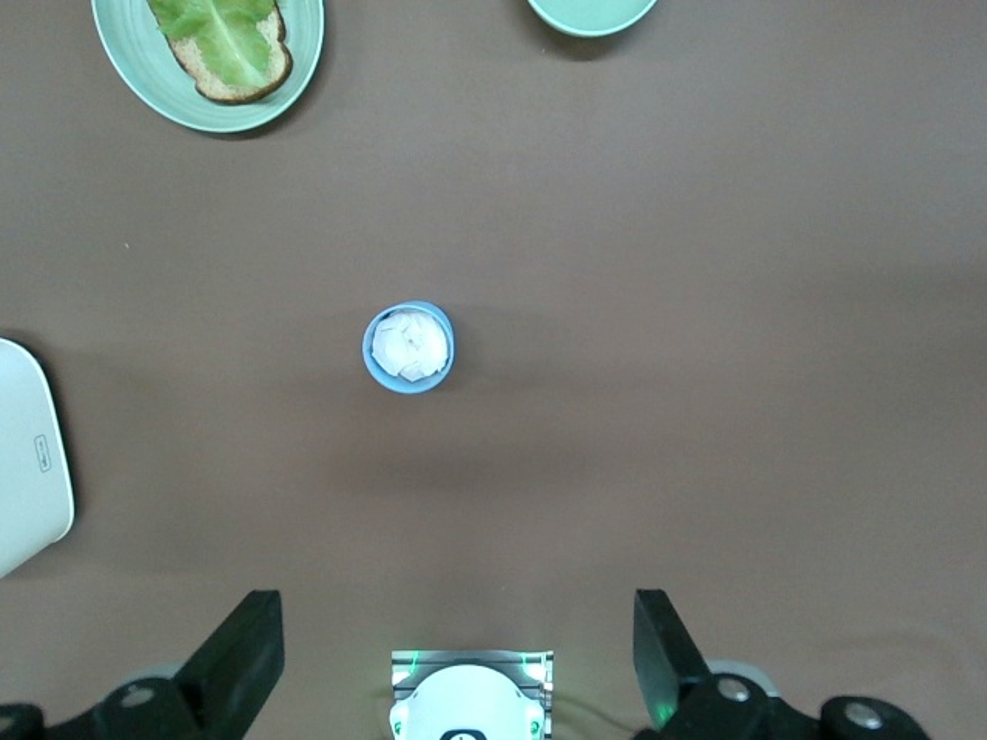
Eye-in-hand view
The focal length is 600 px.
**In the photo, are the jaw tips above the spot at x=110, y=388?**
no

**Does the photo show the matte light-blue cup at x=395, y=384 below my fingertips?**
no

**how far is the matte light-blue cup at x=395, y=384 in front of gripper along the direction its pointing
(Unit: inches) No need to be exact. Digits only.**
15

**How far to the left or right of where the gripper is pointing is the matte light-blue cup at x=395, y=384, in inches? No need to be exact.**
3 to the left

